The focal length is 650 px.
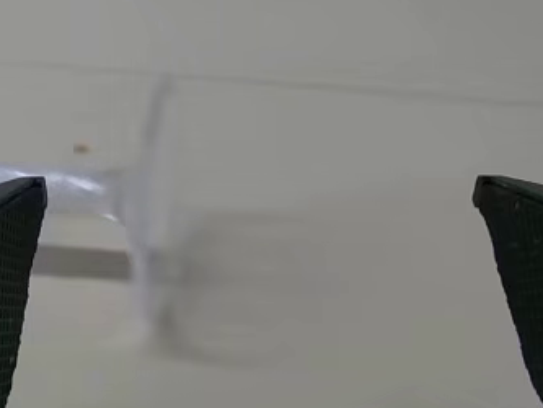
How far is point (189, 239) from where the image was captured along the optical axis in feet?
0.76

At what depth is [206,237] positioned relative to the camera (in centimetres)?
23.4

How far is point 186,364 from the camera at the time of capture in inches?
7.51

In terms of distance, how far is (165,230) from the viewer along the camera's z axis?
23.5 centimetres

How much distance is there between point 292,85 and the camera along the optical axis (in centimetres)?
34.6

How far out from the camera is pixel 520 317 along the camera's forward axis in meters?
0.10

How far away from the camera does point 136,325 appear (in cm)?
20.0
